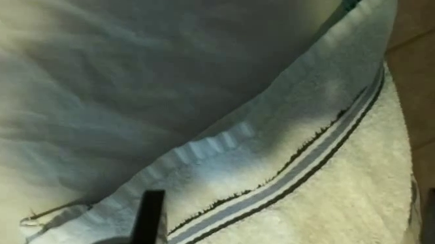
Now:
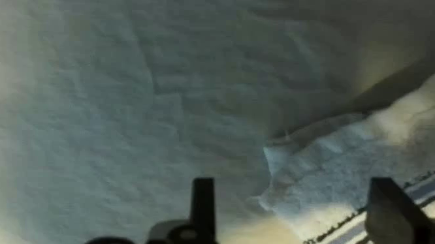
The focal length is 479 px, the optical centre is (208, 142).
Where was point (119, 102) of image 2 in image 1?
out of view
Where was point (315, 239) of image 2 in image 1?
out of view
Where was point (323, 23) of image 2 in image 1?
[49, 143]
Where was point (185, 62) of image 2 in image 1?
out of view
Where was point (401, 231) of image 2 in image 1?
on the gripper
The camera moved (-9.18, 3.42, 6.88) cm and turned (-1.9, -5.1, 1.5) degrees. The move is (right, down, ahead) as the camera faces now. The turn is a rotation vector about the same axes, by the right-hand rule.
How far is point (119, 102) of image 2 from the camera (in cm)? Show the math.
Match in image 1: out of view, so can't triangulate
Depth ≈ 17.2 cm
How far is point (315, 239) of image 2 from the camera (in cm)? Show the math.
Match in image 1: out of view, so can't triangulate
Depth ≈ 19.3 cm
